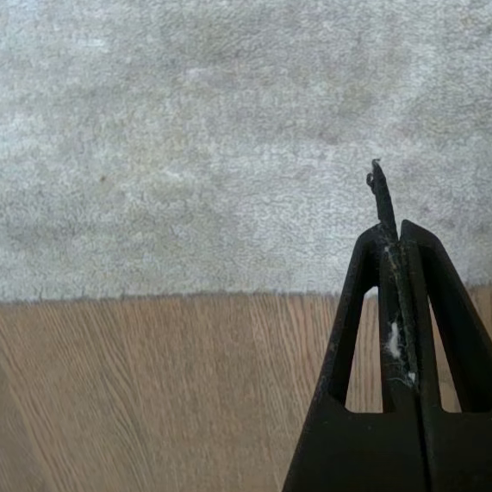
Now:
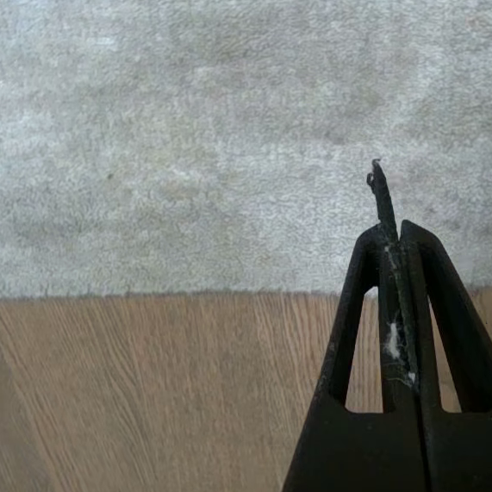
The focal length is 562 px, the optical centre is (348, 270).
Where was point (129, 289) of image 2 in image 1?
[124, 292]
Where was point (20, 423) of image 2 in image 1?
[16, 427]
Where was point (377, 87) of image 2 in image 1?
[370, 86]
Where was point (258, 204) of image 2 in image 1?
[252, 205]
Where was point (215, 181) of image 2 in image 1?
[209, 182]
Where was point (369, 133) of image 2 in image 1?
[362, 132]
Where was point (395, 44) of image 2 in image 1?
[387, 43]
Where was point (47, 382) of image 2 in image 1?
[43, 385]
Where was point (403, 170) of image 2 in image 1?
[397, 169]
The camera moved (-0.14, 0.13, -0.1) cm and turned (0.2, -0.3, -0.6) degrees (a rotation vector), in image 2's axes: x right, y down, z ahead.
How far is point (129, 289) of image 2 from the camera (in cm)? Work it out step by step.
Match in image 1: (124, 292)
Lens distortion: small
With the camera's turn undone = (124, 292) rotated by (-0.2, 0.3, 0.6) degrees = (127, 292)
Shift in y = 292 - 289 = 3 px, too small to triangulate
Estimated depth ~ 50.3 cm
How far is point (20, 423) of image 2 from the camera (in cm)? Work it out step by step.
Match in image 1: (16, 427)
Lens distortion: small
With the camera's turn undone = (16, 427) rotated by (-0.2, 0.3, 0.6) degrees = (18, 425)
Shift in x = 18 - 20 = -2 px, too small to triangulate
Estimated depth ~ 59.4 cm
